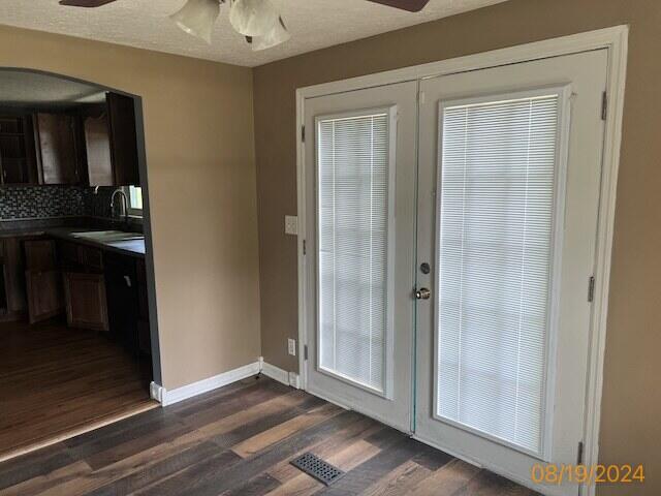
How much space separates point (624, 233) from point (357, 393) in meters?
1.81

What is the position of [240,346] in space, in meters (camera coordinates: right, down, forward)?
(-0.68, 0.74, 3.75)

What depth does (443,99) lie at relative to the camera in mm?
2498

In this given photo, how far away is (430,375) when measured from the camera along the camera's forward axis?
2.74 meters

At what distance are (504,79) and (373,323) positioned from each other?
1522 mm

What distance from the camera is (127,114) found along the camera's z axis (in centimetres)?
370

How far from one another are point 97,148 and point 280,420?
3.44 m

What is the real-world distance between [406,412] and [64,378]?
8.55 ft

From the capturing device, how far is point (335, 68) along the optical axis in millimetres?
3021

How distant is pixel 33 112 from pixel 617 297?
19.9ft

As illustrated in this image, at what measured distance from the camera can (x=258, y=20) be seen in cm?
128

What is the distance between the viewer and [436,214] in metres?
2.59

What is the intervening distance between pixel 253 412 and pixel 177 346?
69 centimetres

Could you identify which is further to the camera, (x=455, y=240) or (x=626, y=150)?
(x=455, y=240)

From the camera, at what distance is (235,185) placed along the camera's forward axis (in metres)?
3.58

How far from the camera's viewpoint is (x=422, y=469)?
102 inches

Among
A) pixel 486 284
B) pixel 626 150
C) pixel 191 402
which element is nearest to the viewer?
pixel 626 150

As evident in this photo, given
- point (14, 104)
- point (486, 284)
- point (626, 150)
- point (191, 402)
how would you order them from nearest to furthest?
1. point (626, 150)
2. point (486, 284)
3. point (191, 402)
4. point (14, 104)

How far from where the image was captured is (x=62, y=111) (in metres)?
5.77

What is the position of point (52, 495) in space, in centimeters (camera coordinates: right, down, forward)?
(-135, 120, 241)

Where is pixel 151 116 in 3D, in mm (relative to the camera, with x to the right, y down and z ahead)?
(-1123, -825, 3121)

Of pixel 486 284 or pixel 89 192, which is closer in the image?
pixel 486 284
